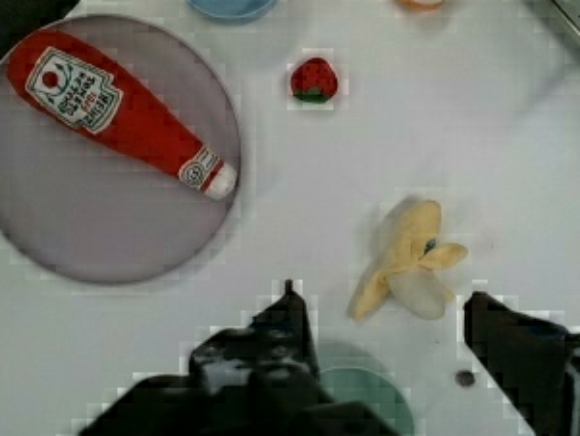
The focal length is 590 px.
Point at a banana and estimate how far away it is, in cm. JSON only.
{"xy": [409, 263], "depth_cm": 55.6}
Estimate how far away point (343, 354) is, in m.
0.571
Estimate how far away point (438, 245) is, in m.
0.570
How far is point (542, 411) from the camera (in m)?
0.133
